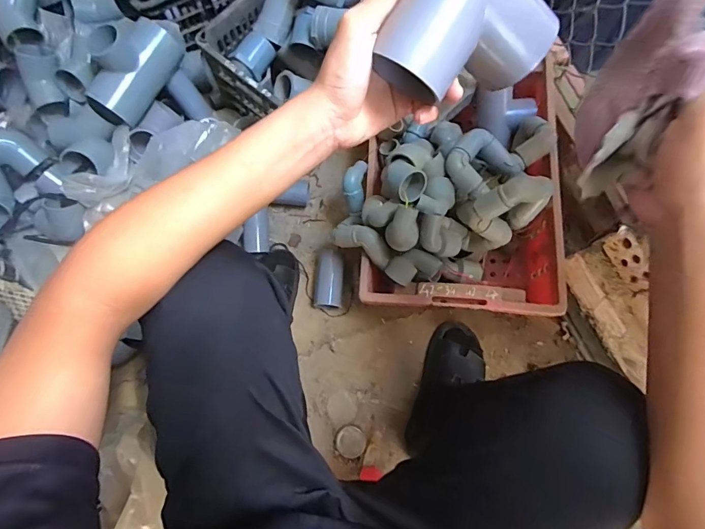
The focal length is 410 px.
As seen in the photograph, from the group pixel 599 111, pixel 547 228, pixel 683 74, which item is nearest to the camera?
pixel 683 74

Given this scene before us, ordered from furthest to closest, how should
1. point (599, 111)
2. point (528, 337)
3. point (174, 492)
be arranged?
point (528, 337) → point (174, 492) → point (599, 111)

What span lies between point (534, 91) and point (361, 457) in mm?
796

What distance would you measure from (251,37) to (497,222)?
0.631m

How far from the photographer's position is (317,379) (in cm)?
83.1

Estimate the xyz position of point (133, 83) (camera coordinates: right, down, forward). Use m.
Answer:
(-0.416, -0.342, 0.760)

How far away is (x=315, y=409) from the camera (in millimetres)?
817

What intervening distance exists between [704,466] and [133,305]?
0.419 meters

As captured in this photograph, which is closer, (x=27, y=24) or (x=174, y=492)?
(x=174, y=492)

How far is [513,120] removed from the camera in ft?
2.677

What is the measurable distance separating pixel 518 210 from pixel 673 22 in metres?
0.429

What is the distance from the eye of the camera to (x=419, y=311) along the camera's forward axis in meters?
0.858

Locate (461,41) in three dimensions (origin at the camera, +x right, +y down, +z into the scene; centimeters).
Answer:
(7.6, -15.6, 28.8)

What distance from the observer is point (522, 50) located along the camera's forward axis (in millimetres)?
309

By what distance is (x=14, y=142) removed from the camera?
0.809 m

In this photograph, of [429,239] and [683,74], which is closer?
[683,74]

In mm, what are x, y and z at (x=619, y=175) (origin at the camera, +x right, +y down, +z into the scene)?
(210, -70, 328)

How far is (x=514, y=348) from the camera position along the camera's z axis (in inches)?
33.56

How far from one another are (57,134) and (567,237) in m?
1.078

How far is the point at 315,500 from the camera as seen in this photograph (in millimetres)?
462

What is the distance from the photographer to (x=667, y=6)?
0.290 m

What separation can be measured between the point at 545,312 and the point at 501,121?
0.388 m

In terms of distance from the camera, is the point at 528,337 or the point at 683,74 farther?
the point at 528,337
